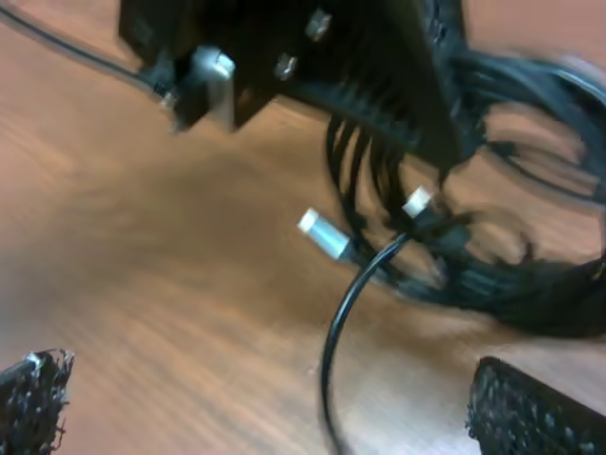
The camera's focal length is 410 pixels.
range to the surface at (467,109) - 0.119 meters
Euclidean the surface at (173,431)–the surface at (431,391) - 0.131 meters
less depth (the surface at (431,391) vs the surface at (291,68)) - the surface at (291,68)
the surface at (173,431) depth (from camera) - 0.205 meters
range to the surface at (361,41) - 0.109 meters
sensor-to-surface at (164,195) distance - 0.313 meters
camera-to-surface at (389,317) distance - 0.231 meters
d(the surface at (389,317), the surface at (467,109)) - 0.140 meters
